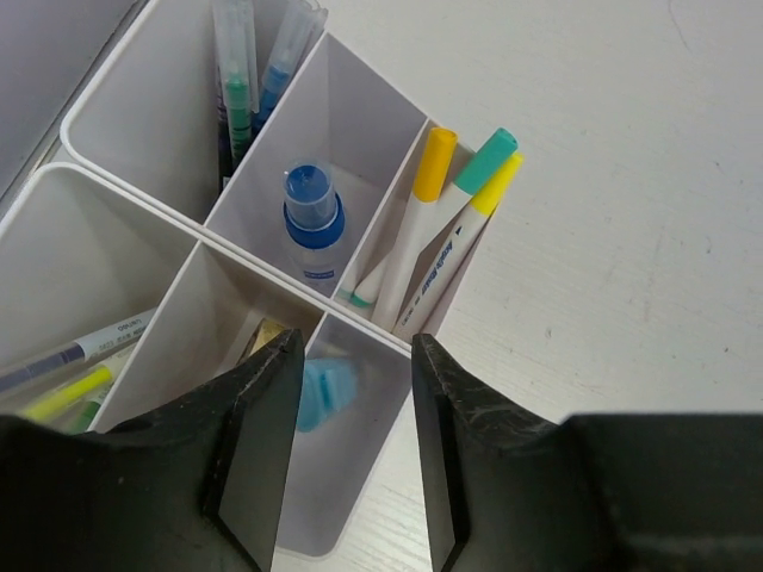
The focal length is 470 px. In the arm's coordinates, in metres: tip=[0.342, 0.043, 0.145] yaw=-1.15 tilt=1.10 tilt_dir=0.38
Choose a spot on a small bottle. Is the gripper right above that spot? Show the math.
Small bottle: pixel (314, 213)
Going straight down, the gripper lands at: (348, 359)
Error right in the picture ≈ -0.015 m
Error up in the picture ≈ 0.043 m
Picture right, in the arm's axes = (cos(yaw), sin(yaw)) = (cos(-1.15), sin(-1.15)) = (0.408, -0.913)
Picture up, in the arm's axes = (-sin(yaw), cos(yaw)) = (0.913, 0.408)
Move = error right * picture right + error up * picture up = -0.015 * (0.408, -0.913) + 0.043 * (0.913, 0.408) = (0.033, 0.031) m
New position = tip + move = (0.342, 0.043) + (0.033, 0.031) = (0.375, 0.074) m
Distance to move = sqrt(0.033^2 + 0.031^2) = 0.045 m
Lined up (within 0.02 m)? 0.045 >= 0.02, so no
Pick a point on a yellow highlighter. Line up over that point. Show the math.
Yellow highlighter: pixel (51, 405)
Going straight down, the gripper lands at: (348, 359)
Error right in the picture ≈ -0.103 m
Error up in the picture ≈ -0.021 m
Picture right, in the arm's axes = (cos(yaw), sin(yaw)) = (cos(-1.15), sin(-1.15)) = (0.408, -0.913)
Picture up, in the arm's axes = (-sin(yaw), cos(yaw)) = (0.913, 0.408)
Move = error right * picture right + error up * picture up = -0.103 * (0.408, -0.913) + (-0.021) * (0.913, 0.408) = (-0.061, 0.085) m
New position = tip + move = (0.342, 0.043) + (-0.061, 0.085) = (0.281, 0.128) m
Distance to move = sqrt((-0.061)^2 + 0.085^2) = 0.105 m
Lined up before moving (within 0.02 m)? 0.105 >= 0.02, so no
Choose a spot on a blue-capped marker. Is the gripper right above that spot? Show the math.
Blue-capped marker: pixel (498, 148)
Going straight down, the gripper lands at: (348, 359)
Error right in the picture ≈ 0.061 m
Error up in the picture ≈ 0.087 m
Picture right, in the arm's axes = (cos(yaw), sin(yaw)) = (cos(-1.15), sin(-1.15)) = (0.408, -0.913)
Picture up, in the arm's axes = (-sin(yaw), cos(yaw)) = (0.913, 0.408)
Move = error right * picture right + error up * picture up = 0.061 * (0.408, -0.913) + 0.087 * (0.913, 0.408) = (0.104, -0.020) m
New position = tip + move = (0.342, 0.043) + (0.104, -0.020) = (0.446, 0.023) m
Distance to move = sqrt(0.104^2 + (-0.020)^2) = 0.106 m
Lined up (within 0.02 m)? 0.106 >= 0.02, so no
